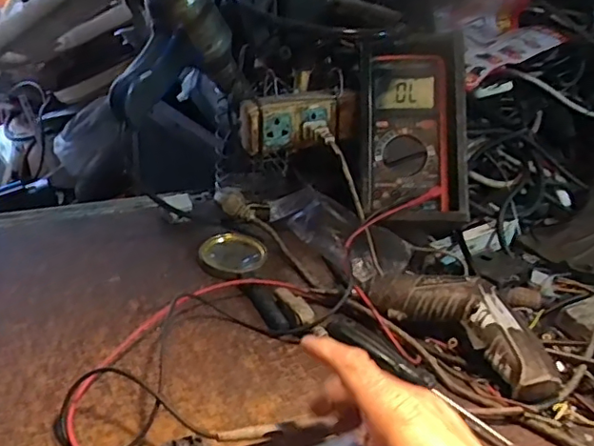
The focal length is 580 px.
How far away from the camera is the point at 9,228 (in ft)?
1.973

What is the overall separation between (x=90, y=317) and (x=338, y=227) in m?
0.280

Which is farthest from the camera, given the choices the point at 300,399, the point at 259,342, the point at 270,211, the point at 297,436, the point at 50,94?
the point at 50,94

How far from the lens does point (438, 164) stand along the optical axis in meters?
0.604

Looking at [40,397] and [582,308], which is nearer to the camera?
[40,397]

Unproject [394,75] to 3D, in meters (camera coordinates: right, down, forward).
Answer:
(0.106, -0.160, 0.634)

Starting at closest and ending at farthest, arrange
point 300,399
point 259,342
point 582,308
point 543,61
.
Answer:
point 300,399 → point 259,342 → point 582,308 → point 543,61

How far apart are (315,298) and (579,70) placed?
0.764m

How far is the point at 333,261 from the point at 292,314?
11.3 centimetres

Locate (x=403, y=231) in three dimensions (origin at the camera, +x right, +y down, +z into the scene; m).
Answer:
(0.108, 0.008, 0.594)

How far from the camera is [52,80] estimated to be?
2073 mm

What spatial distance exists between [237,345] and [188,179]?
632 mm

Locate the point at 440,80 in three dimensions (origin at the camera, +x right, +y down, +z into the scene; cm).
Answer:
(14.9, -14.8, 60.9)

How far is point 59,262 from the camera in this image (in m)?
0.564

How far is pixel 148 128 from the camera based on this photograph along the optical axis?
112.3 centimetres

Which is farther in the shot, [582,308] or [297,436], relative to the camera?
[582,308]

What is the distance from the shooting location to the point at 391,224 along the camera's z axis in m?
0.583

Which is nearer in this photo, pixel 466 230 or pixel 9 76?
pixel 466 230

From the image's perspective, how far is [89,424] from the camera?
0.409 metres

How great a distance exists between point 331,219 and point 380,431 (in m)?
0.354

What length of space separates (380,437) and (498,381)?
0.209 metres

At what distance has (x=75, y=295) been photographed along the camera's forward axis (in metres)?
0.521

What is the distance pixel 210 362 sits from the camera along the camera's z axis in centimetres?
47.5
